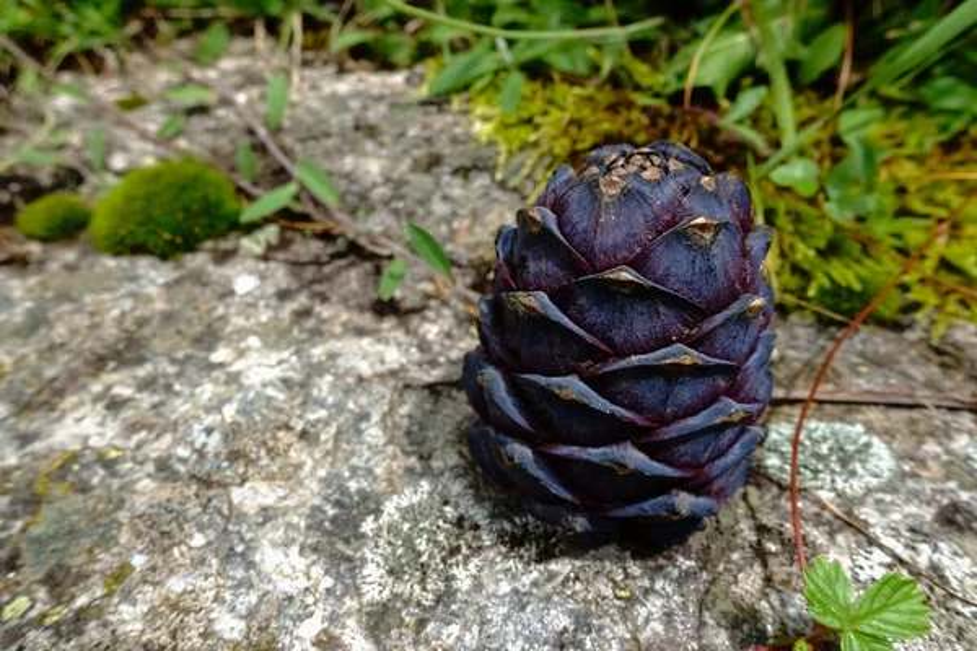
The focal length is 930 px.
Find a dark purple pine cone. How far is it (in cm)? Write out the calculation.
Location: (624, 347)
Edges: (595, 529), (660, 142)
Apparent span = √((660 − 595)² + (529 − 142)²) = 392 px
True span ≈ 7.1 cm
Depth = focal length × true span ÷ apparent span = 930 × 7.1 ÷ 392 = 16.8 cm
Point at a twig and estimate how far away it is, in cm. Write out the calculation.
Location: (878, 399)
Edges: (774, 394), (976, 404)
Apparent span = √((976 − 774)² + (404 − 394)²) = 202 px
True span ≈ 4.5 cm
Depth = focal length × true span ÷ apparent span = 930 × 4.5 ÷ 202 = 20.7 cm
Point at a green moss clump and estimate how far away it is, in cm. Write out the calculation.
Location: (165, 210)
Edges: (88, 230), (235, 194)
Apparent span = √((235 − 88)² + (230 − 194)²) = 151 px
True span ≈ 4.0 cm
Depth = focal length × true span ÷ apparent span = 930 × 4.0 ÷ 151 = 24.6 cm
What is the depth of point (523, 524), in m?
0.185
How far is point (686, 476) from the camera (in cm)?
16.9
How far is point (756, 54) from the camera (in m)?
0.251
